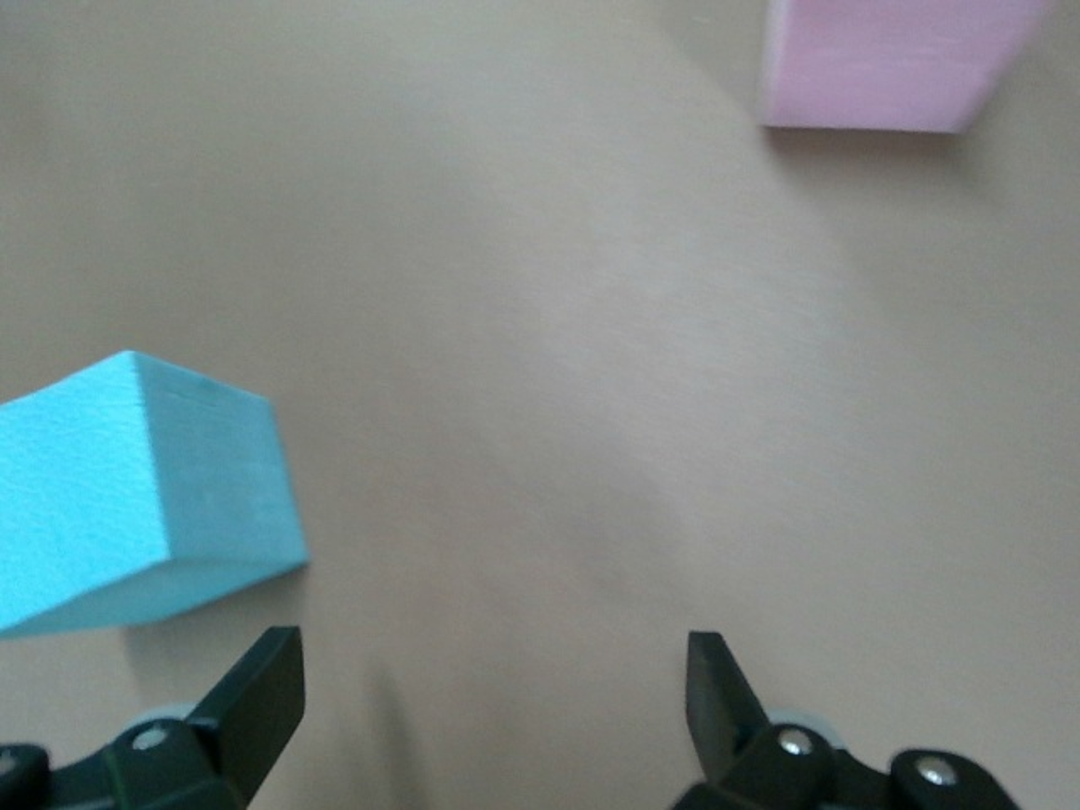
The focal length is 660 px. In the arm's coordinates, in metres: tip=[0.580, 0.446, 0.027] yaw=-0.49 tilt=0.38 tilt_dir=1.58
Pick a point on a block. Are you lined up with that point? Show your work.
Block: pixel (917, 66)
Where the gripper would land: (533, 627)
Gap right in the picture ~ 0.121 m
Gap up in the picture ~ 0.158 m
Picture right, in the arm's axes = (cos(yaw), sin(yaw)) = (cos(-0.49), sin(-0.49)) = (0.882, -0.471)
Picture up, in the arm's axes = (-sin(yaw), cos(yaw)) = (0.471, 0.882)
Move = gap right * picture right + gap up * picture up = 0.121 * (0.882, -0.471) + 0.158 * (0.471, 0.882) = (0.181, 0.082) m
New position = tip + move = (0.580, 0.446) + (0.181, 0.082) = (0.761, 0.528) m
Distance to move = sqrt(0.181**2 + 0.082**2) = 0.199 m
Lined up (within 0.02 m)? 0.199 >= 0.02, so no
